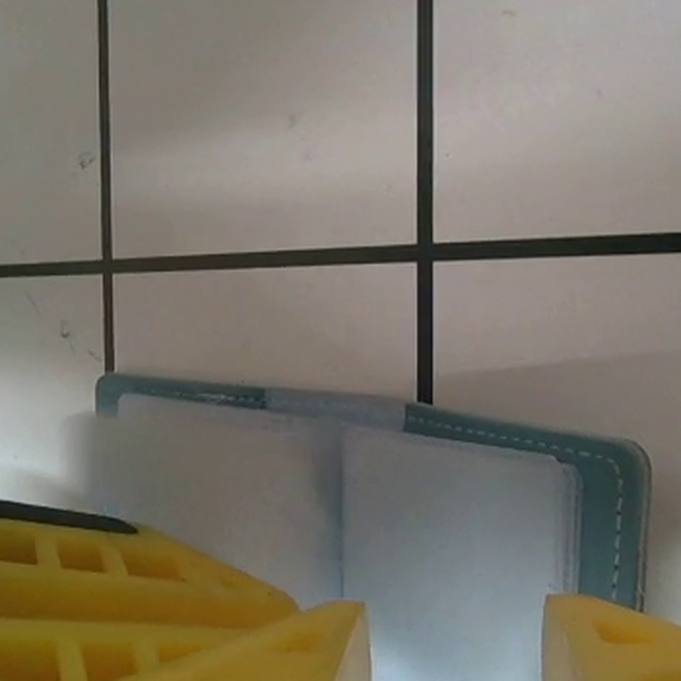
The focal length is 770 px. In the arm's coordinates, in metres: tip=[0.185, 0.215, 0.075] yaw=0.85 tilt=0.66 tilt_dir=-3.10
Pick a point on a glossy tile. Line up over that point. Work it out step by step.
Glossy tile: pixel (674, 57)
Where the gripper would land: (590, 542)
Error right in the image ≈ 0.015 m
Error up in the image ≈ 0.089 m
Image right, in the arm's axes = (cos(yaw), sin(yaw)) = (cos(0.85), sin(0.85)) = (0.660, 0.751)
Image up, in the arm's axes = (-sin(yaw), cos(yaw)) = (-0.751, 0.660)
Move = error right × image right + error up × image up = 0.015 × (0.660, 0.751) + 0.089 × (-0.751, 0.660) = (-0.057, 0.070) m
Target = tip + move = (0.185, 0.215) + (-0.057, 0.070) = (0.128, 0.285) m
Distance to move = √((-0.057)² + 0.070²) = 0.090 m
Lined up before moving (within 0.02 m)? 0.090 ≥ 0.02, so no
